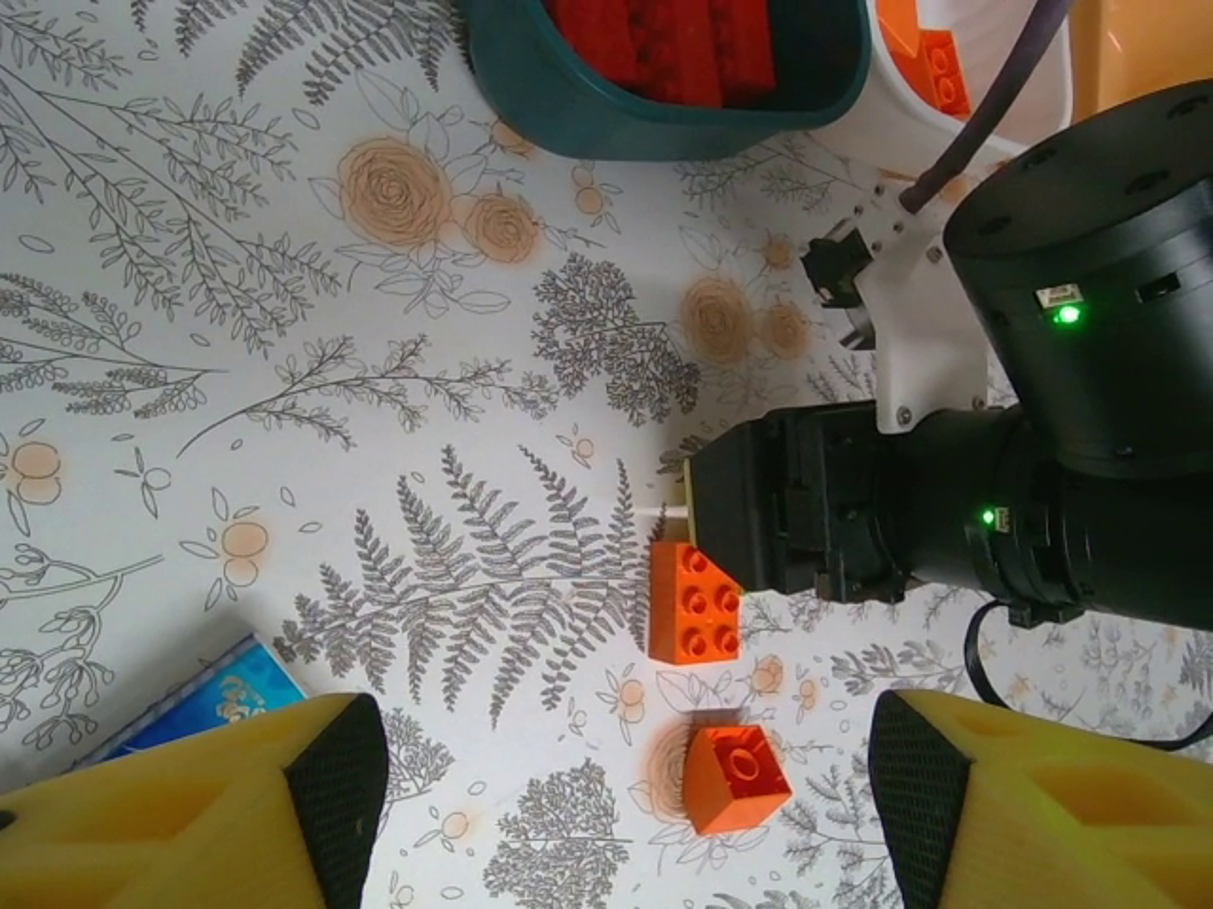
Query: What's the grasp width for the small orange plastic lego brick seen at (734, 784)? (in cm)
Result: 4.1
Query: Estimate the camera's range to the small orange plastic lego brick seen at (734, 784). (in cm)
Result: 28.6
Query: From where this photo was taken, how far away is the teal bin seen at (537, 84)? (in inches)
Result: 9.7
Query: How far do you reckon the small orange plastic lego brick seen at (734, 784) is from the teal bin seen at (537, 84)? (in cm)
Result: 26.6
